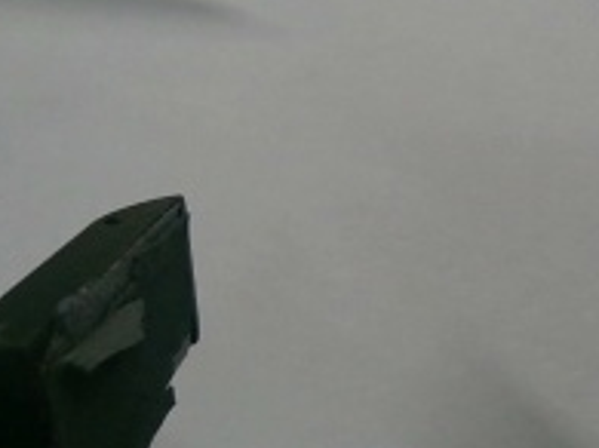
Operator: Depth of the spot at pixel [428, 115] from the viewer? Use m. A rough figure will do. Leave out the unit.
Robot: 0.19
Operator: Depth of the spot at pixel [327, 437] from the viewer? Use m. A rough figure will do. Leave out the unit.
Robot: 0.14
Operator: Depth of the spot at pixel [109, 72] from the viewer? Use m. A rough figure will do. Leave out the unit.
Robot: 0.22
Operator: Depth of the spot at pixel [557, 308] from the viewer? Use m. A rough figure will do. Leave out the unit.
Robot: 0.15
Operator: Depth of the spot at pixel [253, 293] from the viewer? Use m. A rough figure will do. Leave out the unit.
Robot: 0.16
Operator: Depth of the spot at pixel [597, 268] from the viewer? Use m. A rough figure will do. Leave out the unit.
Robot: 0.15
